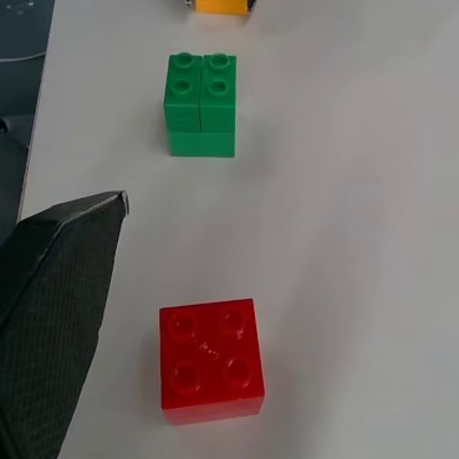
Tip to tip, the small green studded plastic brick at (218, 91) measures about 1.3 in.
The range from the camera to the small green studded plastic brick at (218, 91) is 8.2 in.
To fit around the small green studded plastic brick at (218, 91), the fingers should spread 0.6 in.
